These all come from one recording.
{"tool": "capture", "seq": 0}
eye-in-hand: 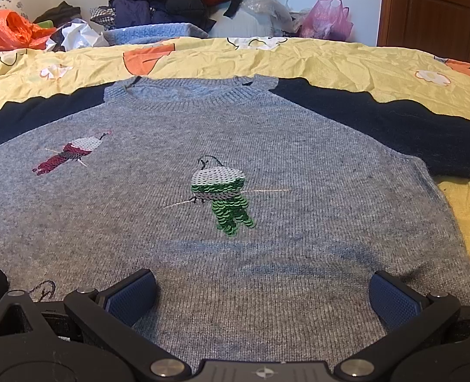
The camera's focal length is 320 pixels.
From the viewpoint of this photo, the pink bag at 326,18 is 160.8 cm away.
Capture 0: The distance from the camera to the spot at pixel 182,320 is 12.6 cm.
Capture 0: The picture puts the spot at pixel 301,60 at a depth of 39.5 cm.
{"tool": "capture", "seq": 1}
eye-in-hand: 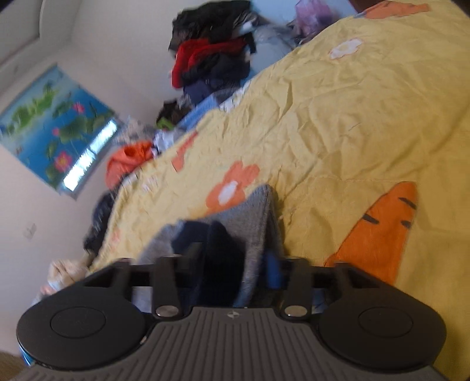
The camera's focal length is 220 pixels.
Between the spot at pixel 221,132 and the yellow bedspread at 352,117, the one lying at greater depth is the spot at pixel 221,132.
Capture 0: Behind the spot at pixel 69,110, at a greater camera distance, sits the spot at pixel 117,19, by 100.2 cm.
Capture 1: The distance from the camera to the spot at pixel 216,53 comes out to 131.6 cm.
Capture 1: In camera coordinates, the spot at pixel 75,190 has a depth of 187.7 cm.
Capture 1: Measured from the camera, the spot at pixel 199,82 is 141.5 cm away.
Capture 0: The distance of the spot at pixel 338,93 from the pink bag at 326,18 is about 162.6 cm.
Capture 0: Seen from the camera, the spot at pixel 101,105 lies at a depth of 33.0 cm.
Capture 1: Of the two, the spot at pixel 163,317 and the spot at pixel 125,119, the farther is the spot at pixel 125,119.
